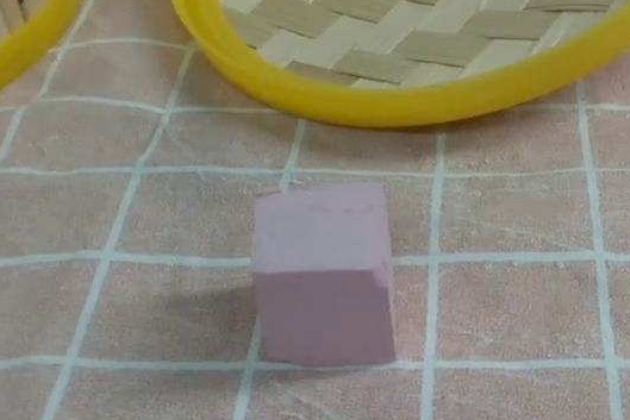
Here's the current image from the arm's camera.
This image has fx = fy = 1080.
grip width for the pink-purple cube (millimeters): 35
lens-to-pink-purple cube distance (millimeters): 281
